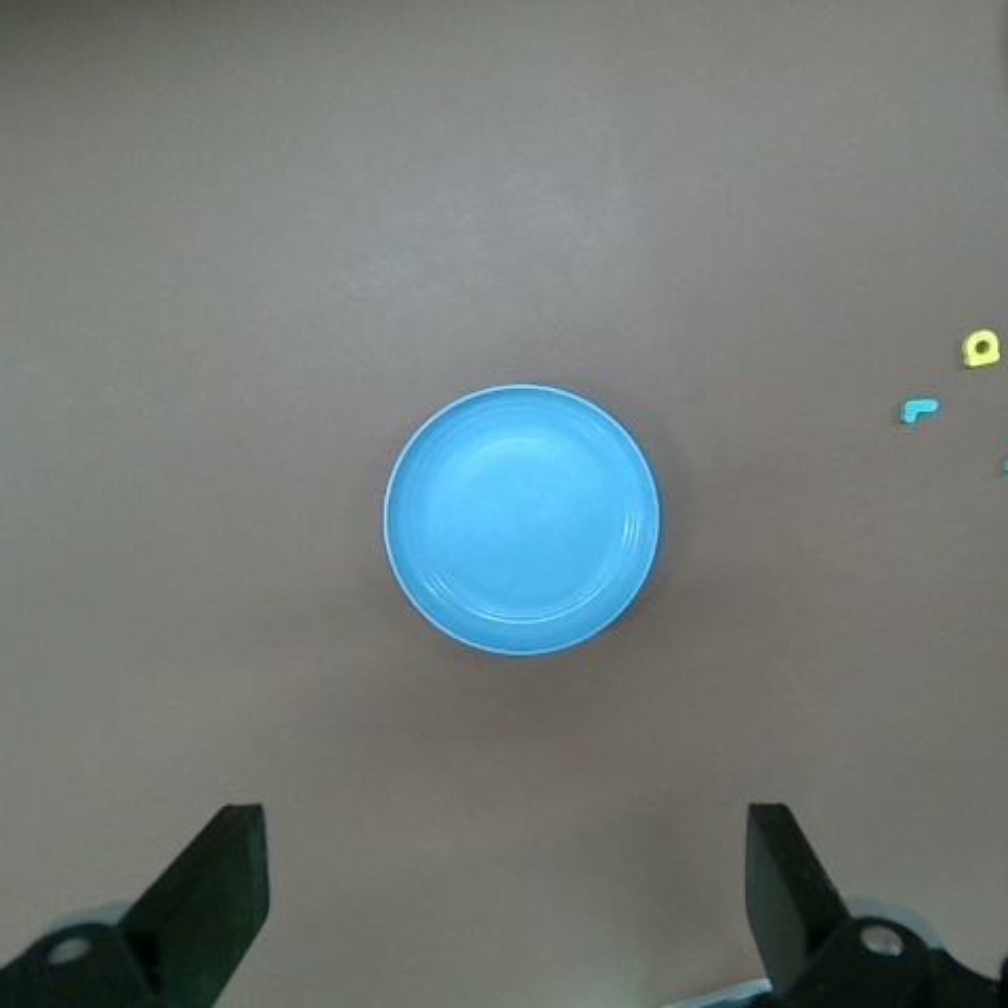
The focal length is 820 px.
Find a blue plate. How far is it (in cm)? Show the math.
Position in the image: (519, 515)
Edge pixels: (385, 519), (658, 519)
Apparent size = 658 - 385 = 273 px
Actual size ≈ 19.7 cm
Depth = focal length · actual size / apparent size = 820 · 19.7 / 273 = 59.2 cm
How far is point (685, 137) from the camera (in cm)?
56.9
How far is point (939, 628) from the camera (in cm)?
64.6
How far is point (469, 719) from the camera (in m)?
0.635
